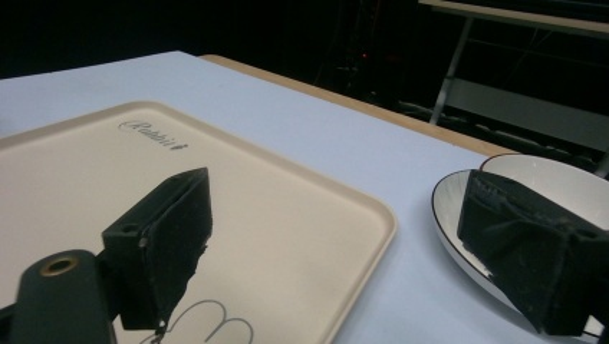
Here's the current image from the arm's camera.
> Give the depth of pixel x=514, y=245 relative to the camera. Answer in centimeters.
7.0 cm.
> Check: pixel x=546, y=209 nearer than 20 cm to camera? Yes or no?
Yes.
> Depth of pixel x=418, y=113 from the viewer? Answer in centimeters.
205.9 cm.
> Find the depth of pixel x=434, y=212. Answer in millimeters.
263 mm.
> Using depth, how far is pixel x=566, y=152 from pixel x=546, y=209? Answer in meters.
2.192 m.
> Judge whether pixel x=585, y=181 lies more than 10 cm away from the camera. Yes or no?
Yes.
